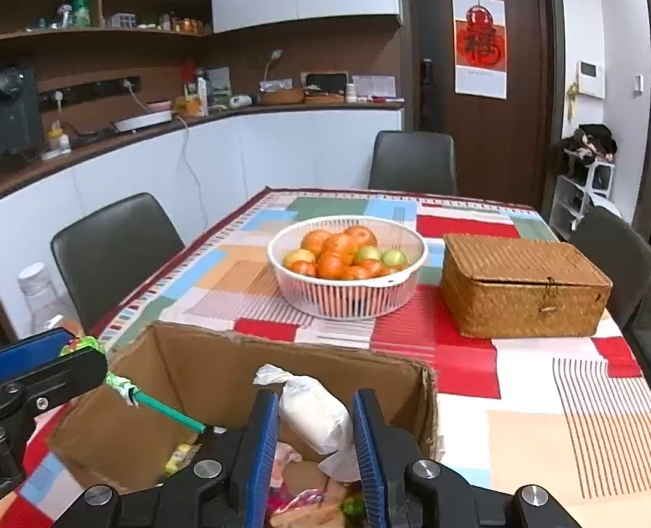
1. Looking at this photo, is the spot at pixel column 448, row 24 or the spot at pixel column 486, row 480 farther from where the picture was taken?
The spot at pixel column 448, row 24
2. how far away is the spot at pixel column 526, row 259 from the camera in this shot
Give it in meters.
Roughly 0.5 meters
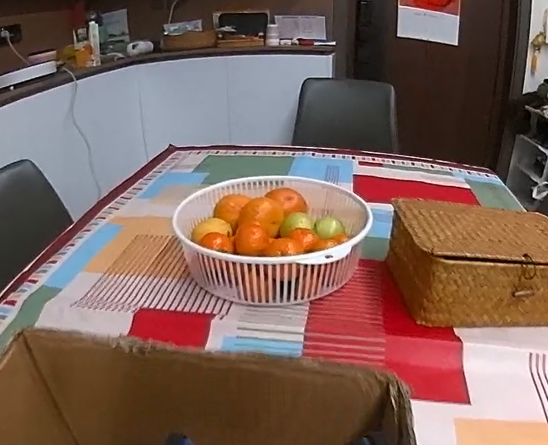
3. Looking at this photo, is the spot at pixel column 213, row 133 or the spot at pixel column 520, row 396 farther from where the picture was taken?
The spot at pixel column 213, row 133
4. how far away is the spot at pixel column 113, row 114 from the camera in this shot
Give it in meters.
Roughly 1.7 meters
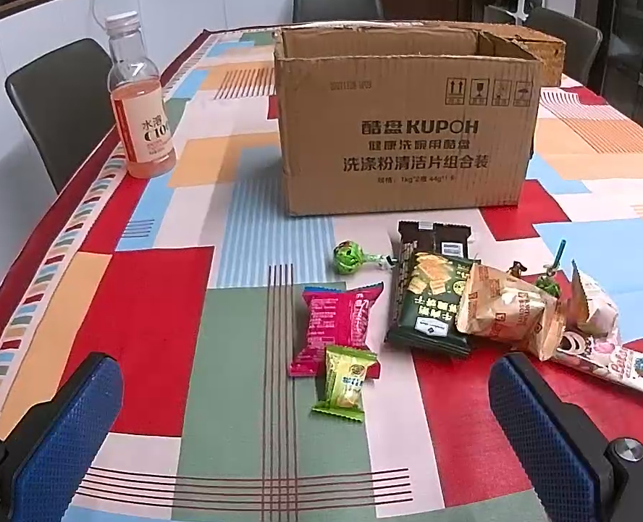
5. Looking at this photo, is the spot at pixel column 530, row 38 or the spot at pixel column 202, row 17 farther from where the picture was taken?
The spot at pixel column 202, row 17
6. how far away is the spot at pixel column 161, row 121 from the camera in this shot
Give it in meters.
Roughly 0.5 meters
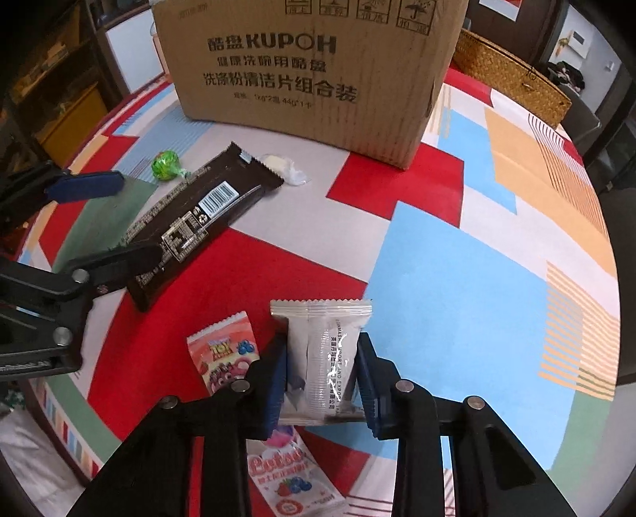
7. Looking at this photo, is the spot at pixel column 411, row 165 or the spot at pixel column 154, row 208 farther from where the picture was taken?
The spot at pixel column 411, row 165
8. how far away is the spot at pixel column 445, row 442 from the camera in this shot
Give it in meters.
Roughly 0.1 meters
